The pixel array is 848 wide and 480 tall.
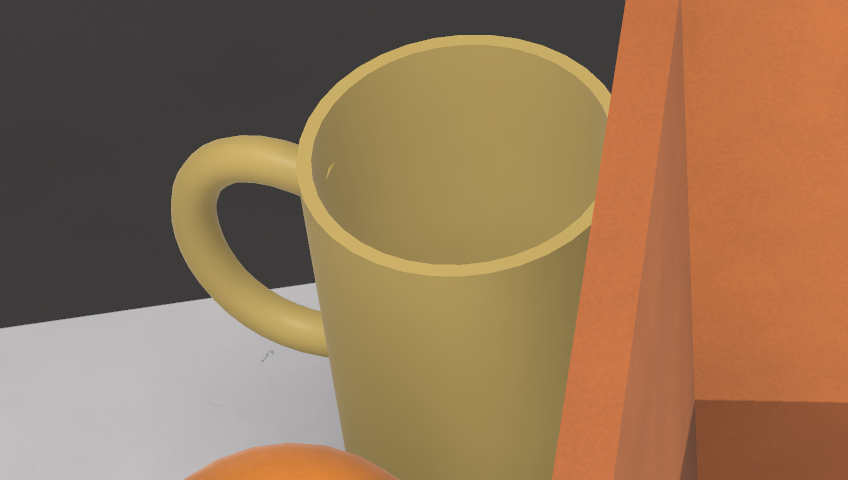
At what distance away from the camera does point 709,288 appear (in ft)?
1.843

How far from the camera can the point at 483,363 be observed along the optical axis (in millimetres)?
589

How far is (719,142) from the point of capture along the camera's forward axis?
531 mm

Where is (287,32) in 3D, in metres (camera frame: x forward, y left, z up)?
(0.753, 0.035, 0.053)

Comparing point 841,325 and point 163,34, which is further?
point 163,34

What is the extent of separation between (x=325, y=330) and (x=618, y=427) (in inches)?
7.27

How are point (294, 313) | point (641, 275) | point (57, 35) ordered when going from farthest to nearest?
point (57, 35)
point (294, 313)
point (641, 275)

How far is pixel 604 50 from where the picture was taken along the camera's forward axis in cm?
77.0

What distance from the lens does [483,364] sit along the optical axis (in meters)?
0.590

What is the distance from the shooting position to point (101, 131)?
77.1cm

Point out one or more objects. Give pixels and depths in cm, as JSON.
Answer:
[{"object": "mug", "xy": [429, 194], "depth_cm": 64.3}]

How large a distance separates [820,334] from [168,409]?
17.2cm

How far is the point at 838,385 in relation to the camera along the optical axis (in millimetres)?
577

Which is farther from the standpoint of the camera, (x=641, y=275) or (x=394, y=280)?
(x=394, y=280)

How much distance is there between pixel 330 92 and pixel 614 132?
0.134 metres

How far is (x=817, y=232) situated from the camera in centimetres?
54.5

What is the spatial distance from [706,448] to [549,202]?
7.2 cm

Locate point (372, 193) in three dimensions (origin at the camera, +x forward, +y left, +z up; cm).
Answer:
(63.2, 1.1, 1.0)
